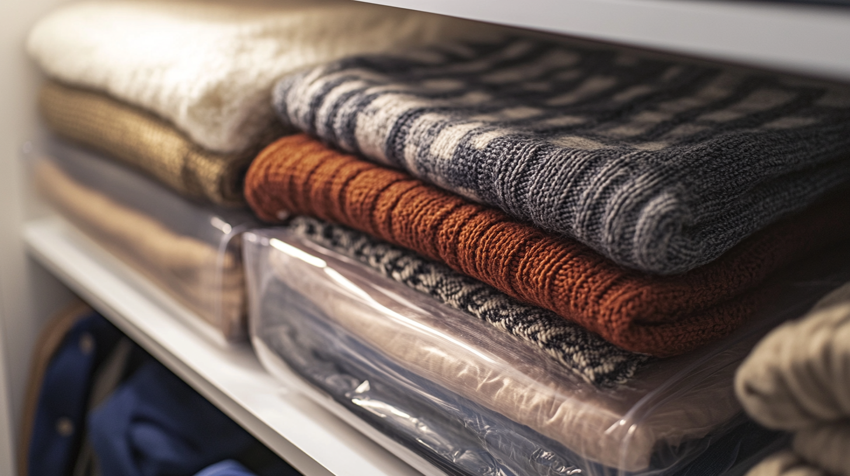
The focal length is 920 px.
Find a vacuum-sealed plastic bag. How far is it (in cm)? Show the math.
Location: (152, 231)
Edge pixels: (42, 154), (244, 294)
Size in the image = √((244 − 42)² + (294 − 154)²) = 246 px
True size ≈ 26.0 cm
Distance = focal length × true size / size in the image = 920 × 26.0 / 246 = 97.2 cm
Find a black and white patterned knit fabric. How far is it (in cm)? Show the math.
Location: (482, 303)
Edge pixels: (296, 217), (632, 372)
Size in the image = √((632 − 296)² + (372 − 217)²) = 370 px
True size ≈ 28.8 cm
Distance = focal length × true size / size in the image = 920 × 28.8 / 370 = 71.6 cm
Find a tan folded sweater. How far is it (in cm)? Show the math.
Location: (148, 143)
Edge pixels: (39, 100), (243, 180)
Size in the image = √((243 − 39)² + (180 − 100)²) = 219 px
True size ≈ 22.5 cm
Distance = focal length × true size / size in the image = 920 × 22.5 / 219 = 94.5 cm
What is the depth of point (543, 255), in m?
0.664
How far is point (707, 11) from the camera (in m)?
0.537
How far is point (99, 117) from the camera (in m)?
1.015
